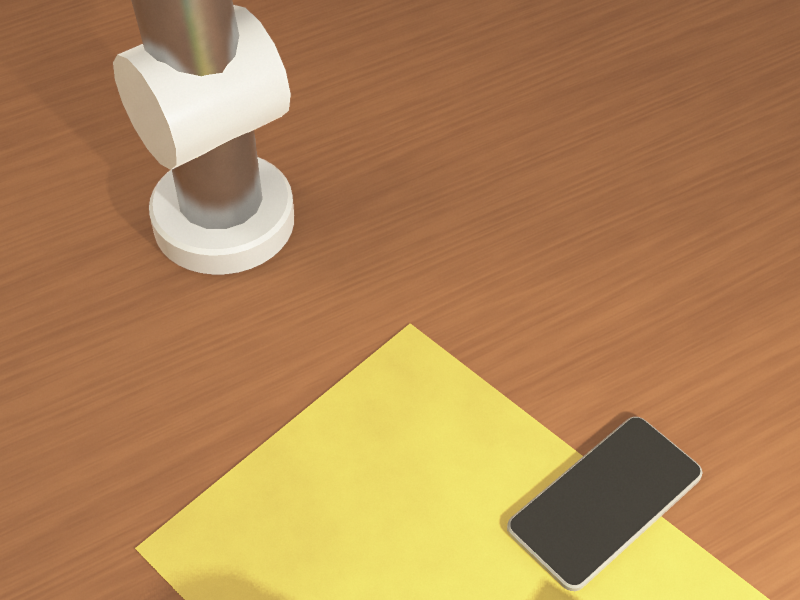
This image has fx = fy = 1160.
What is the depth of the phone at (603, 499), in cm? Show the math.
Actual size ≈ 7.7 cm
Edge pixels: (572, 465), (637, 537)
Apparent size = sqrt((637 - 572)^2 + (537 - 465)^2) = 97 px
Depth = focal length * actual size / apparent size = 1160 * 7.7 / 97 = 92.1 cm
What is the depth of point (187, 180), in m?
1.027
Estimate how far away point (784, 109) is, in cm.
123.0
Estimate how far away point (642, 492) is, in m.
0.929
